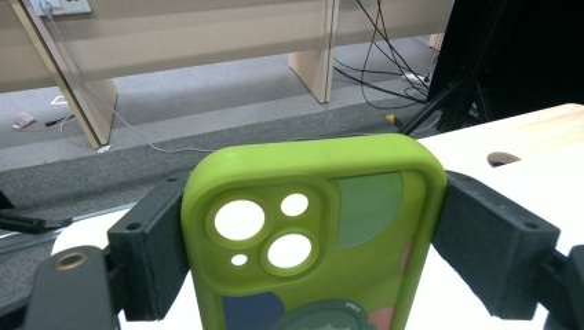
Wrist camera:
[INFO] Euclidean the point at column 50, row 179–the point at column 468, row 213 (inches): 67.2
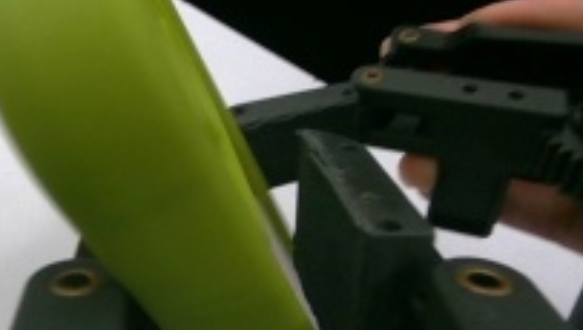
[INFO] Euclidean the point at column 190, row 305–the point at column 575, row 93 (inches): 5.2
